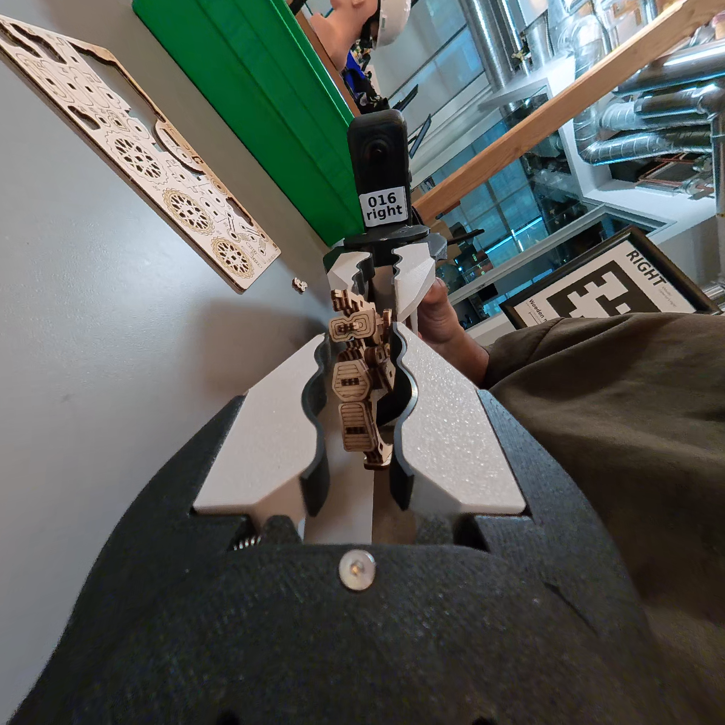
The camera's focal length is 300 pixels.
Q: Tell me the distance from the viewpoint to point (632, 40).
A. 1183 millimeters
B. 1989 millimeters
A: B.
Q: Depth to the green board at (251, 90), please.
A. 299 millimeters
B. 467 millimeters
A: A.
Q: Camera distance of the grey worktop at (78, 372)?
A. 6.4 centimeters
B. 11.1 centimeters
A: B.
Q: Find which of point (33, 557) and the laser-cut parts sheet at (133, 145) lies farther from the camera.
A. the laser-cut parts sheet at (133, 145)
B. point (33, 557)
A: A.
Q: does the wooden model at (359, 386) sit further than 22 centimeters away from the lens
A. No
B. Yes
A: A.
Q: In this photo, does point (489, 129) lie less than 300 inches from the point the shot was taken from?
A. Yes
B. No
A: A.
